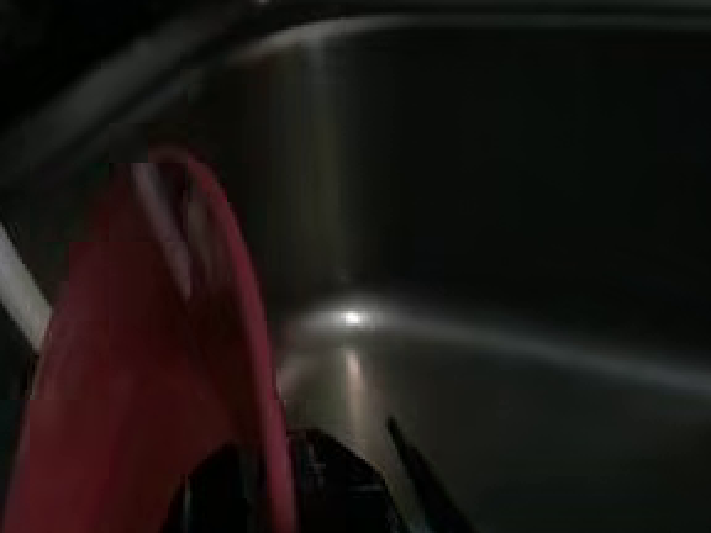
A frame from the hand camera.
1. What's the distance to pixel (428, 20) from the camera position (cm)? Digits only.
53.5
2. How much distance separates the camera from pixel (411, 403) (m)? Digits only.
0.580
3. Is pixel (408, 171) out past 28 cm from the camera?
yes
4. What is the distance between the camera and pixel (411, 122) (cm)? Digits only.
55.4
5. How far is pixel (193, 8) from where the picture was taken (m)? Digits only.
0.545
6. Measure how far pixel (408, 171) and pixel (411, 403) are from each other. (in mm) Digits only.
130
